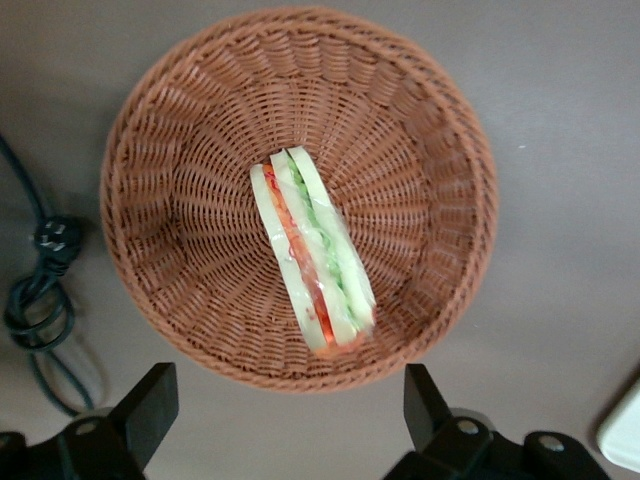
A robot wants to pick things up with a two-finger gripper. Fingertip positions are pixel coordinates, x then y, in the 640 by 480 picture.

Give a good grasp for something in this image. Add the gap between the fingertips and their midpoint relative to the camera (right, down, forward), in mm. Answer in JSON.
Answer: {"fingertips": [[276, 317], [388, 258]], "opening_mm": 89, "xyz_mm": [5, 30, 265]}

